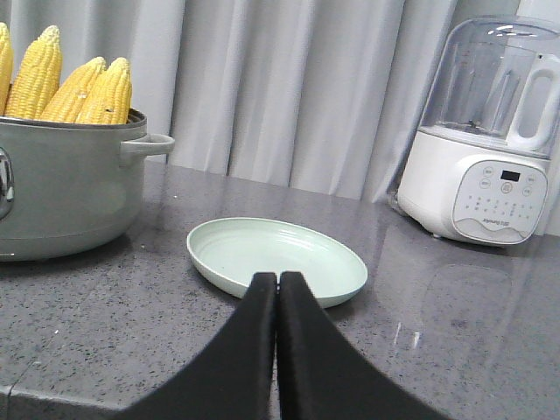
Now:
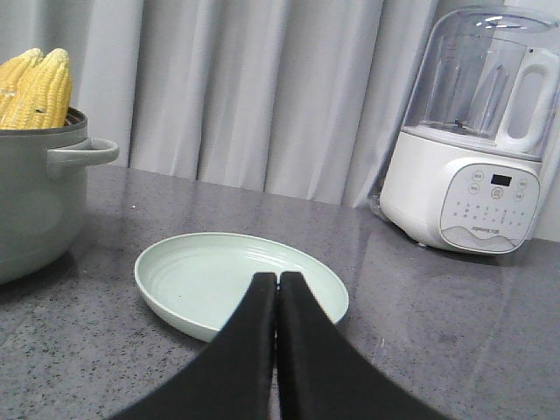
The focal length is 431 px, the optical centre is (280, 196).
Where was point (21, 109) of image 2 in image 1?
[94, 109]
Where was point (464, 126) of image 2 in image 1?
[477, 126]
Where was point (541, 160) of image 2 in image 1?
[549, 158]
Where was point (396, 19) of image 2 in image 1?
[415, 27]
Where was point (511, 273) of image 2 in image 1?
[520, 263]
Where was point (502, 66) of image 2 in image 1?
[513, 70]
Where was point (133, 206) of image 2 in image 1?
[175, 196]
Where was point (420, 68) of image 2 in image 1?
[437, 72]
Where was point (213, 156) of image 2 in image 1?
[242, 153]
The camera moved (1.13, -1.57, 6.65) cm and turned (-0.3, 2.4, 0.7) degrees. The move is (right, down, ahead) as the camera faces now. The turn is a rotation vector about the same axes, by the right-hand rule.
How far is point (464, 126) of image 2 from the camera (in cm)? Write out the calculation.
In image 1: (477, 126)
Lens distortion: small
Without the rotation = (477, 126) rotated by (0.3, -2.4, -0.7) degrees = (455, 123)
Disparity in x = 455 - 464 = -9 px, too small to triangulate
Estimated depth ~ 72.5 cm
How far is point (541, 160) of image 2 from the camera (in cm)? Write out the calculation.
In image 1: (549, 158)
Lens distortion: small
Without the rotation = (549, 158) rotated by (0.3, -2.4, -0.7) degrees = (524, 154)
Disparity in x = 524 - 541 = -17 px
Pixels from centre = 524 - 280 = 244 px
Depth = (focal length * move right - pixels from centre * move ahead) / disparity = (431 * 1.13 - 244 * 6.65) / (-17) = (487.03 - 1622.6) / (-17) = -1135.57 / (-17) = 66.8 cm
